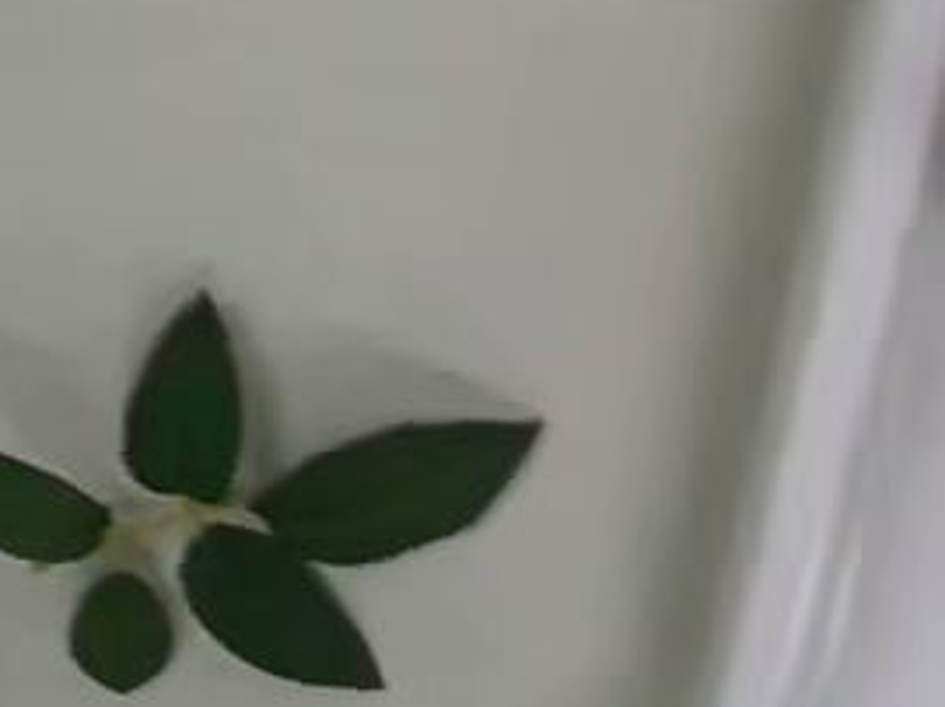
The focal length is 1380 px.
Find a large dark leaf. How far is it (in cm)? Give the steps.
Location: (253, 596)
Edges: (198, 539), (347, 688)
Apparent size = √((347 - 198)² + (688 - 539)²) = 211 px
Physical size ≈ 5.4 cm
Distance = focal length · physical size / apparent size = 1380 · 5.4 / 211 = 35.3 cm
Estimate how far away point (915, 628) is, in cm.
29.1
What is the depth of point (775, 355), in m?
0.30
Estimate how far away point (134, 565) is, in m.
0.38
